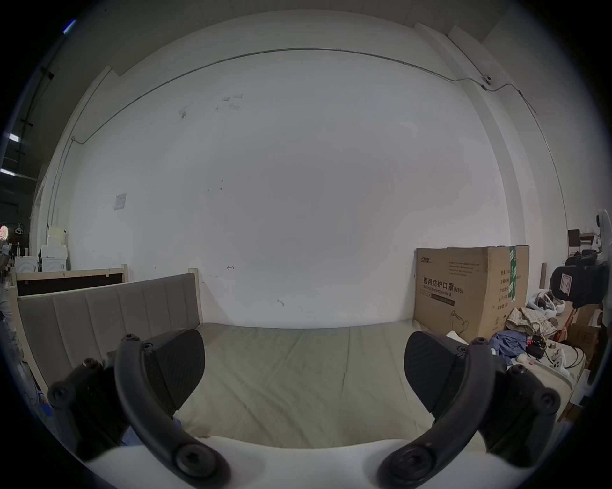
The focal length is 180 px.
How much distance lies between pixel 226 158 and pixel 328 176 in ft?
2.47

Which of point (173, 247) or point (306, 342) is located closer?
point (306, 342)

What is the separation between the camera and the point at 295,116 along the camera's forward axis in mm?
1159

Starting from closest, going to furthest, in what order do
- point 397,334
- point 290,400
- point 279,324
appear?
point 290,400 → point 397,334 → point 279,324

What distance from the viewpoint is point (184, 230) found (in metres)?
1.14

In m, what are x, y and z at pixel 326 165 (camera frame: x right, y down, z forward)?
(0.136, -0.541, 1.139)

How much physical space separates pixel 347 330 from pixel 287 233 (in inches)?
28.03

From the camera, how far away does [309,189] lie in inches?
44.73

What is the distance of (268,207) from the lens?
113.8 centimetres

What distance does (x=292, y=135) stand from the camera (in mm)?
1152

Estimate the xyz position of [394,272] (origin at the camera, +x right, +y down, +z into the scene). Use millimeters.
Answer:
(586, 185, 1109)

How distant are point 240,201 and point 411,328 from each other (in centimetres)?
137.5

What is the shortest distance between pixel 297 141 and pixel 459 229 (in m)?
1.42

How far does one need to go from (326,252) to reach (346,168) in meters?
0.58

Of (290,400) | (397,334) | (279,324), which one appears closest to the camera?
(290,400)

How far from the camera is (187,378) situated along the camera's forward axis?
0.06m

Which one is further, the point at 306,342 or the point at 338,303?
the point at 338,303

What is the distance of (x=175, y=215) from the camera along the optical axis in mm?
1138

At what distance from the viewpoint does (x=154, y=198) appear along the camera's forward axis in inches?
44.94

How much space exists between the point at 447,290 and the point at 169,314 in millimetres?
1501

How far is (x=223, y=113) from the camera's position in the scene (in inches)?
46.13

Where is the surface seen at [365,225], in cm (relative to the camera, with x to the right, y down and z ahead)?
(38.4, -12.9, 112.2)

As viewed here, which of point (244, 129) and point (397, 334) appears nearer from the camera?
point (397, 334)
